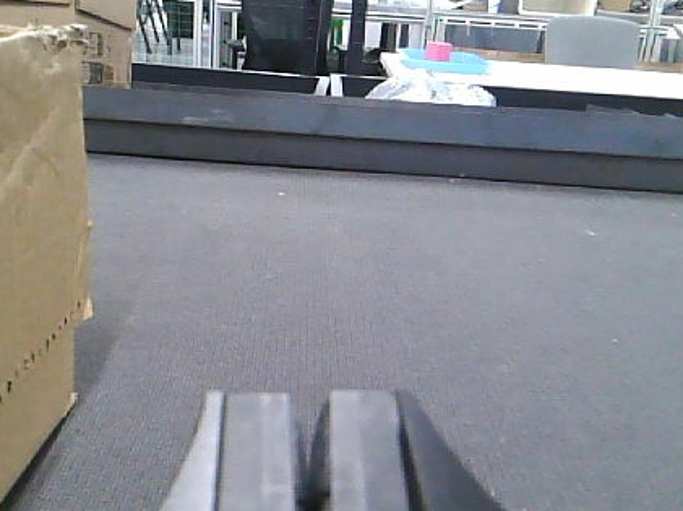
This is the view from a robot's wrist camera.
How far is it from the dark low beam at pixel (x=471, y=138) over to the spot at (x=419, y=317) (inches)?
17.6 in
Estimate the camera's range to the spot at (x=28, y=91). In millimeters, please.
320 mm
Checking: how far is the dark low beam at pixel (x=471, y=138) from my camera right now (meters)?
0.973 m
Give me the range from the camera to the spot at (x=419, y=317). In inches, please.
22.8 in
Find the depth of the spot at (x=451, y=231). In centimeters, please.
77.7 cm
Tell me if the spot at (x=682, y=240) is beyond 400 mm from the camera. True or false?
true
